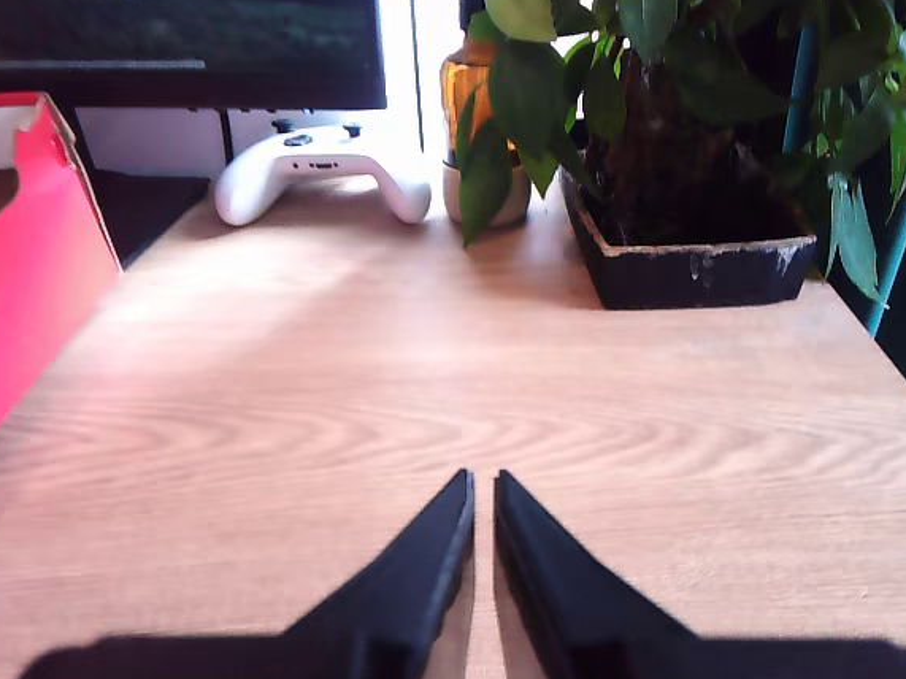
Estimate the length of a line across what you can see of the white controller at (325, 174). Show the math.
True span ≈ 15.0 cm
Edges: (221, 175), (422, 174)
Span in the image = √((422 − 221)² + (175 − 174)²) = 201 px
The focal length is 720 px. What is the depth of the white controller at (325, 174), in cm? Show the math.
Depth = focal length × true span ÷ span in the image = 720 × 15.0 ÷ 201 = 53.7 cm
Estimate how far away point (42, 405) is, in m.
0.369
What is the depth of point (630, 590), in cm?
8.8
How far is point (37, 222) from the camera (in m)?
0.370
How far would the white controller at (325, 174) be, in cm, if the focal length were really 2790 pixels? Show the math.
Depth = focal length × true span ÷ span in the image = 2790 × 15.0 ÷ 201 = 208.2 cm
